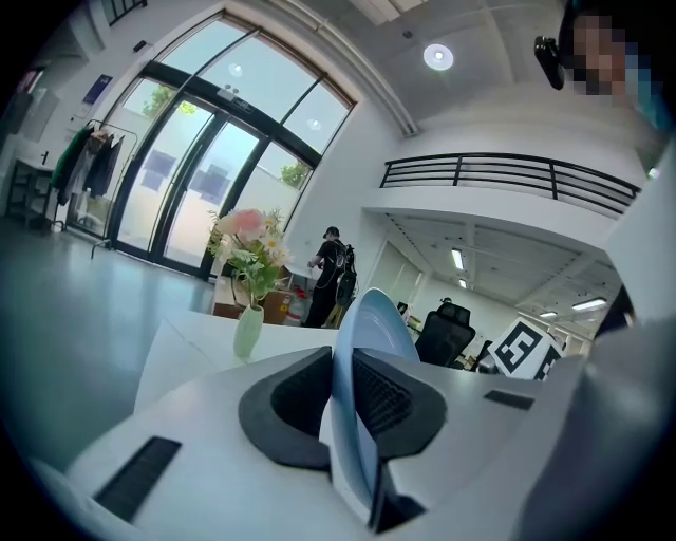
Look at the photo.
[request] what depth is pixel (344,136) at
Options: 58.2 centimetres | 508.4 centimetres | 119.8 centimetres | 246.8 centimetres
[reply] 246.8 centimetres
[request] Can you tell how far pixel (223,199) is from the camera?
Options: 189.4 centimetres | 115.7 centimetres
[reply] 189.4 centimetres
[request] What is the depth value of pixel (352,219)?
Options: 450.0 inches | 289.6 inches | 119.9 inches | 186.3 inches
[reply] 119.9 inches
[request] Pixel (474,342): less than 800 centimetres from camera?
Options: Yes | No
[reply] Yes
